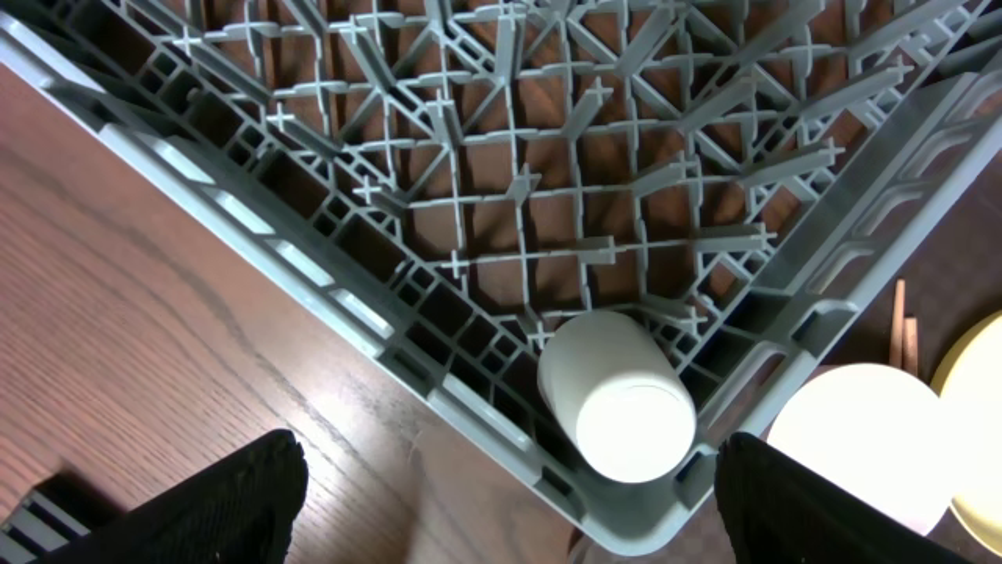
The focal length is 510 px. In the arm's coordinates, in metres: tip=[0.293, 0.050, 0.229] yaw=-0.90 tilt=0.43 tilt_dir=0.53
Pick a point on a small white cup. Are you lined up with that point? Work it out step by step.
Small white cup: pixel (611, 384)
Where the gripper would land: (479, 326)
Gap right in the image ~ 0.059 m
Gap up in the image ~ -0.016 m
Image right, in the arm's axes = (cos(yaw), sin(yaw)) = (cos(-0.90), sin(-0.90)) = (0.622, -0.783)
Image up, in the arm's axes = (-sin(yaw), cos(yaw)) = (0.783, 0.622)
Move = gap right * image right + gap up * image up = 0.059 * (0.622, -0.783) + (-0.016) * (0.783, 0.622) = (0.024, -0.056) m
New position = tip + move = (0.293, 0.050) + (0.024, -0.056) = (0.317, -0.006) m
Length of the move = sqrt(0.024**2 + (-0.056)**2) = 0.061 m
Lined up (within 0.02 m)? 0.061 >= 0.02, so no
